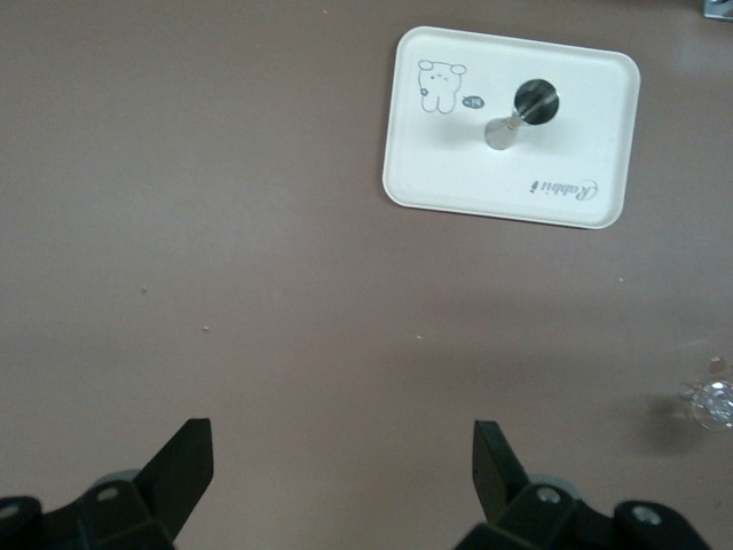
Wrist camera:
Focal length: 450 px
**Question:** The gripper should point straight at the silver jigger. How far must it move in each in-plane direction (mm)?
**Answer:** Shift 176 millimetres right and 218 millimetres up.

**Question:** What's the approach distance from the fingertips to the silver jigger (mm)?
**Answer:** Close to 301 millimetres.

